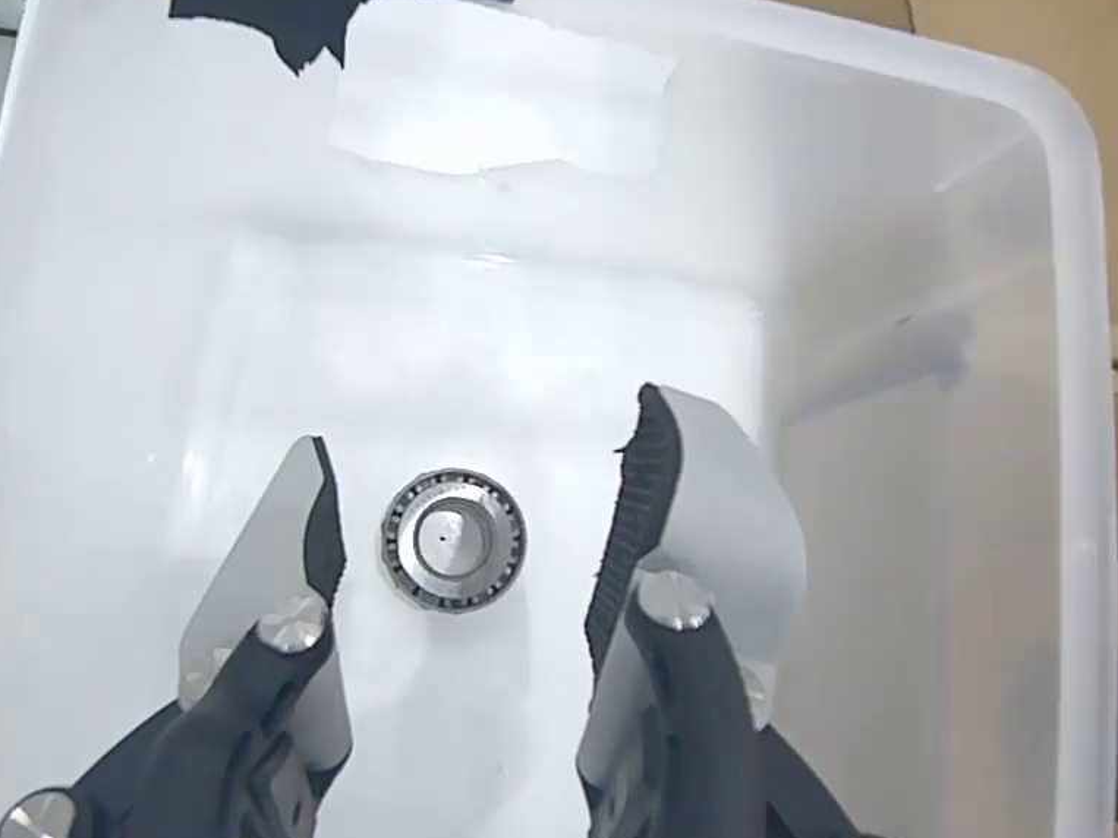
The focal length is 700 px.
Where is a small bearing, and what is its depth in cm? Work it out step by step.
Location: (450, 538)
Edges: (453, 469), (453, 613)
Size in pixels = 613 - 469 = 144 px
Actual size ~ 3.7 cm
Distance from the camera = focal length * actual size / size in pixels = 700 * 3.7 / 144 = 18.0 cm
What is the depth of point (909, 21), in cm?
16.6
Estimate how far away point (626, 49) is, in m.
0.133
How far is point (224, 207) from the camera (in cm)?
20.5
